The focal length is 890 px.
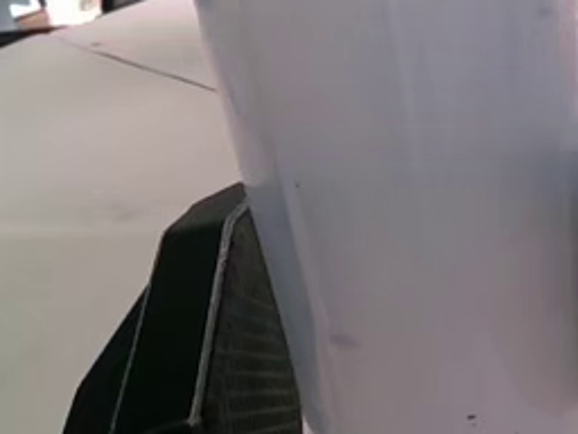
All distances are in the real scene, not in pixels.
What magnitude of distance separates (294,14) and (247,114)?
1.2 cm

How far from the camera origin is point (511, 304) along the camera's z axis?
0.085 meters

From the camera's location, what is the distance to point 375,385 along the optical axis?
91 mm

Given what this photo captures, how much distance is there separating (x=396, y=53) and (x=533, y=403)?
3.9cm

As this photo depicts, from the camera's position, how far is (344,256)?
85mm

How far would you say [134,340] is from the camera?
0.246 ft

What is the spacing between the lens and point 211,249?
8.5 cm

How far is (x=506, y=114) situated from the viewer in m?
0.078

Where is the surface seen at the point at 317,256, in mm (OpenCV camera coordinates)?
(3, 4, 86)

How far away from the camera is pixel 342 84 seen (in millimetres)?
77

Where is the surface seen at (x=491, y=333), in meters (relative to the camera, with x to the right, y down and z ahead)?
(0.020, 0.011, 0.086)

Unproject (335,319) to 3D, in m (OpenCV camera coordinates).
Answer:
(0.005, 0.010, 0.089)

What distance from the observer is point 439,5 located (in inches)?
2.89

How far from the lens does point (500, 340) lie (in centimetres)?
8.6

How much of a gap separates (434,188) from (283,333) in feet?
0.085
